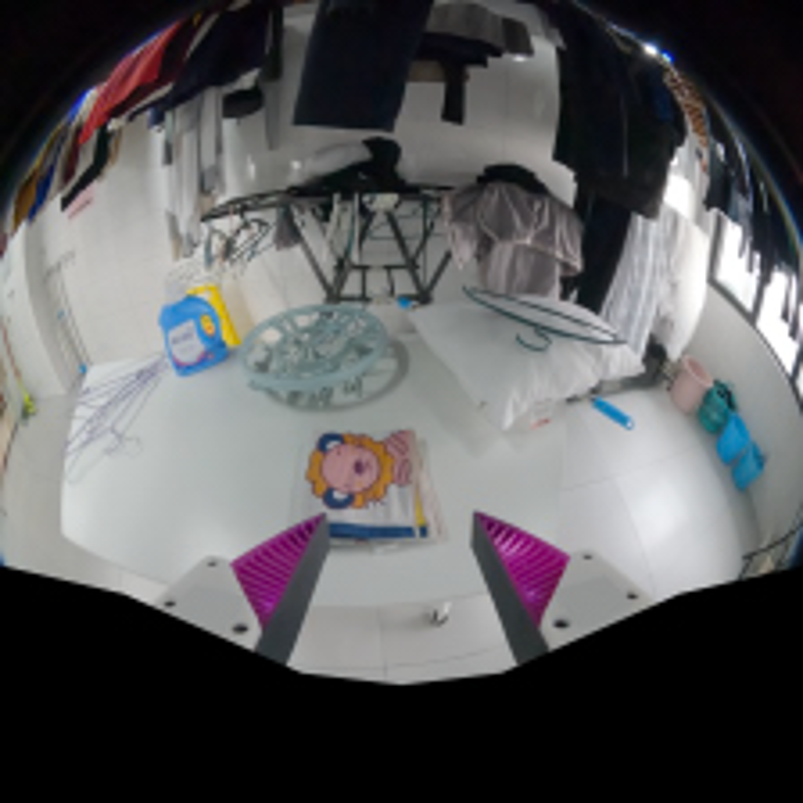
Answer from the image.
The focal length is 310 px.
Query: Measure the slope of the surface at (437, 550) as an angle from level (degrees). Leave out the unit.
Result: 0
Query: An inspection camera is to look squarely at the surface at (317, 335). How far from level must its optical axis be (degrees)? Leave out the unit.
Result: 74
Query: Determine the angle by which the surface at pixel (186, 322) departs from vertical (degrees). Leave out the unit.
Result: 5
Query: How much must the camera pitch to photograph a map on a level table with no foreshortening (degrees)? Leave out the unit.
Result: 48
